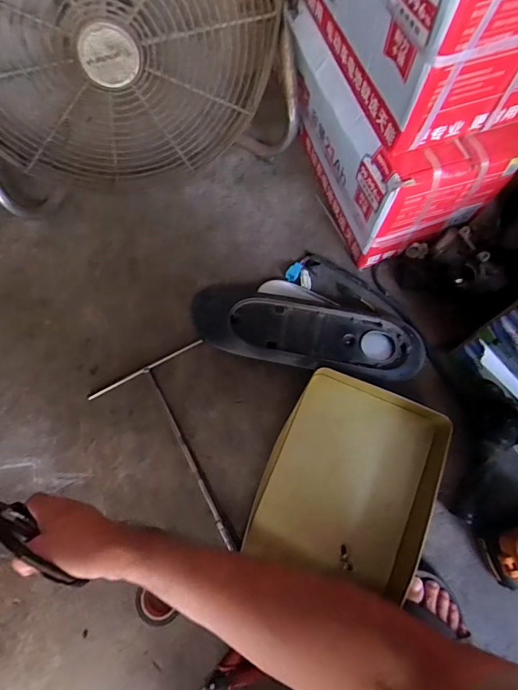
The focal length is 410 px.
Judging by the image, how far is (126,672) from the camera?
1.786 ft

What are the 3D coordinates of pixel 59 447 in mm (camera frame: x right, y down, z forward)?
(-302, 155, 616)

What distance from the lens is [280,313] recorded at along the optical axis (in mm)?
642

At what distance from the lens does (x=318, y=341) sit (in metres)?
0.630

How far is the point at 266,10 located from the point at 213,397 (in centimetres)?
51.4

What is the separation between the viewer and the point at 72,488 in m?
0.597

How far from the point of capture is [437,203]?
57.3cm

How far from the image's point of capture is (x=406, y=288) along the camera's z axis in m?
0.689

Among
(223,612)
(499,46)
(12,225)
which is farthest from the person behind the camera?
(12,225)

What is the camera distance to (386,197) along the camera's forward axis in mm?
541

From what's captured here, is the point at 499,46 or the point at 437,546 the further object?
the point at 437,546

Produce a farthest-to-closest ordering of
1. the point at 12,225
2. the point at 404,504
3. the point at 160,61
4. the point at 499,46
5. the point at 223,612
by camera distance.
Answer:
the point at 12,225
the point at 404,504
the point at 160,61
the point at 499,46
the point at 223,612

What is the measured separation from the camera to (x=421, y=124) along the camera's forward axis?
481mm

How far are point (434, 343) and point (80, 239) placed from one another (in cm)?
63.1

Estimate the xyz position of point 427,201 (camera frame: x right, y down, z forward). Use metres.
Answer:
(0.231, -0.196, 0.556)

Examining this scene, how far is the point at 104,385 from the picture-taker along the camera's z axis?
644mm

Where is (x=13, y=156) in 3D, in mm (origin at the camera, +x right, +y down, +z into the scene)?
(-338, -260, 560)

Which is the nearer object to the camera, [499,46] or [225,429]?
[499,46]

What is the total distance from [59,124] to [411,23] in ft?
1.437

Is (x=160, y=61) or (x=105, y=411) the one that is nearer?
(x=160, y=61)

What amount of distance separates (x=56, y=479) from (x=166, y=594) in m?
0.337

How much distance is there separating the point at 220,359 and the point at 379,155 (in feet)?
1.208

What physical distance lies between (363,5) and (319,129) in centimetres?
20.1
